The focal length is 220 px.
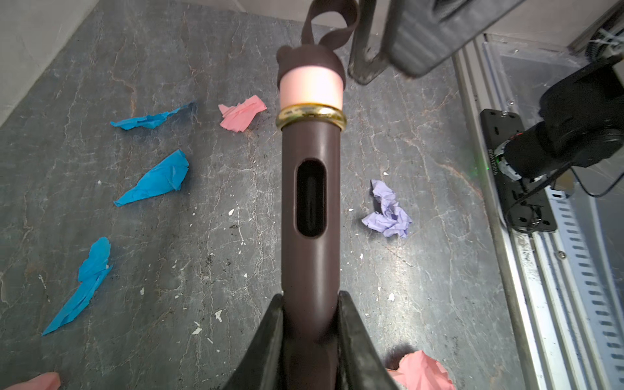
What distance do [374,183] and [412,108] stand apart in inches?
6.39

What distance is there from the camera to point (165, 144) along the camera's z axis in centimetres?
31.6

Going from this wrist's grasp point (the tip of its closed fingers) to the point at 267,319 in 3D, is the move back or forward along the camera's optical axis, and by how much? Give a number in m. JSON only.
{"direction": "back", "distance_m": 0.018}

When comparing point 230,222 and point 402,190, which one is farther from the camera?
point 402,190

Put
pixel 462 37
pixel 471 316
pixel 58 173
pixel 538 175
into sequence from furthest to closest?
pixel 538 175, pixel 58 173, pixel 471 316, pixel 462 37

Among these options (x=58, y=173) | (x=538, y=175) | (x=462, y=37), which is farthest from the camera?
(x=538, y=175)

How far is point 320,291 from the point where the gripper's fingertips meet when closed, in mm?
26

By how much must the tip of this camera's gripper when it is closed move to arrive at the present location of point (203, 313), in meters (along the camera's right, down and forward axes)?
(-0.120, 0.082, 0.149)

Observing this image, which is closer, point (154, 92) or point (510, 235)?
point (510, 235)

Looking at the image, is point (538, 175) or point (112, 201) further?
point (538, 175)

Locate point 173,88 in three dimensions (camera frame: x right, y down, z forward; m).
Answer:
(-0.225, -0.146, 0.353)

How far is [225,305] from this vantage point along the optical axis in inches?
9.75

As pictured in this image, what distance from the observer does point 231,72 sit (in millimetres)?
376

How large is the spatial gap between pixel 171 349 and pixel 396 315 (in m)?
0.250

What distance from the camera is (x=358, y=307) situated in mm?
259

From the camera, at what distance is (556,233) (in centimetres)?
31.5

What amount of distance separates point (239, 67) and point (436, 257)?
1.373 ft

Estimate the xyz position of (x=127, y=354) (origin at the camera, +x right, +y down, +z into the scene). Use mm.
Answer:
(-189, 162, 224)

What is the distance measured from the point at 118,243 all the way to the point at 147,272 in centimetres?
5.2

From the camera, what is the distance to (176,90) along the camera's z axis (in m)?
0.352

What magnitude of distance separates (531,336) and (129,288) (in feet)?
1.564

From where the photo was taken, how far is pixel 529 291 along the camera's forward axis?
28.5 centimetres

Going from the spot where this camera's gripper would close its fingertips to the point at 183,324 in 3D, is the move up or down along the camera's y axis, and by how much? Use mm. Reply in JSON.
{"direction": "down", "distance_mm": 91}

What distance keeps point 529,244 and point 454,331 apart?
168 millimetres

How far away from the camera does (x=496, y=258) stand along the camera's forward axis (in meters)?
0.295

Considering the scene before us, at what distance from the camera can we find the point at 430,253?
0.290m

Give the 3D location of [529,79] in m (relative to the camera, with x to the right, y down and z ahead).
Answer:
(0.437, -0.196, 0.435)
